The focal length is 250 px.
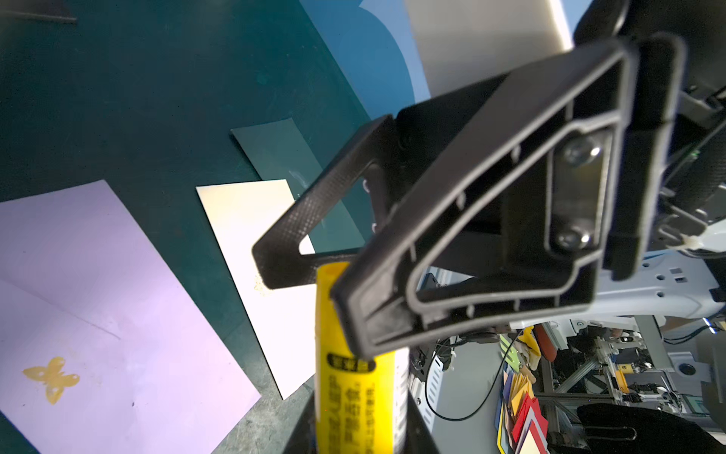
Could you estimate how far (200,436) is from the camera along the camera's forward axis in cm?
20.1

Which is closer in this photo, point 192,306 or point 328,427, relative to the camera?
point 328,427

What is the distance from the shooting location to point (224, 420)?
0.215 meters

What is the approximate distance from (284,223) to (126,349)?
0.631 ft

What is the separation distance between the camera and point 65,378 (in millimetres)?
163

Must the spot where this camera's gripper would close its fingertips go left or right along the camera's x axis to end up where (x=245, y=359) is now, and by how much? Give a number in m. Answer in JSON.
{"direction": "left", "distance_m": 0.108}

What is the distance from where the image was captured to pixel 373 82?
1.756ft

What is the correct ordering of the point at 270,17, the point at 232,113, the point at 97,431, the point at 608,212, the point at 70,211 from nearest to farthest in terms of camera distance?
the point at 608,212 < the point at 97,431 < the point at 70,211 < the point at 232,113 < the point at 270,17

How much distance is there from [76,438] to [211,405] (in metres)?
0.078

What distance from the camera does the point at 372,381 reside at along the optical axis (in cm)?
6.1

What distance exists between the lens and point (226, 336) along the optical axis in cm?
23.5

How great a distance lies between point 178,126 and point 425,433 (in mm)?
320

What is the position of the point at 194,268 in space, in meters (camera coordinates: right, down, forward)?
(-0.151, 0.023, 0.232)

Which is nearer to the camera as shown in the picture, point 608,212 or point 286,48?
point 608,212

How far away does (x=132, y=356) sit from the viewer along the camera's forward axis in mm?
187

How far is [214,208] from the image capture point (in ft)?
0.854

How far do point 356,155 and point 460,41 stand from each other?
2.02 inches

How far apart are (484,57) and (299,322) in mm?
274

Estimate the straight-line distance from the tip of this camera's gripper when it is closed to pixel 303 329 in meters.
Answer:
0.210

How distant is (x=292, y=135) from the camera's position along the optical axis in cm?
36.6

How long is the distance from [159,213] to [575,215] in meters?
0.283

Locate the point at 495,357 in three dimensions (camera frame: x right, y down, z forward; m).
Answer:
(0.340, 0.268, 0.630)

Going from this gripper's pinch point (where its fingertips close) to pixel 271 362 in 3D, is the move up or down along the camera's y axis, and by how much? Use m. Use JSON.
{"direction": "down", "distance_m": 0.063}

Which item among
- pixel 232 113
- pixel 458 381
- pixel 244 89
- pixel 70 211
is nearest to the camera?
pixel 70 211

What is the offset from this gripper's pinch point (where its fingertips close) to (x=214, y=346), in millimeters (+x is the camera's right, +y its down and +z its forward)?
(-128, 36, 130)

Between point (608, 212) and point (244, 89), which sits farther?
point (244, 89)

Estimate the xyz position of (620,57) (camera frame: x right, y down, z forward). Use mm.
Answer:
(58, -39, 57)
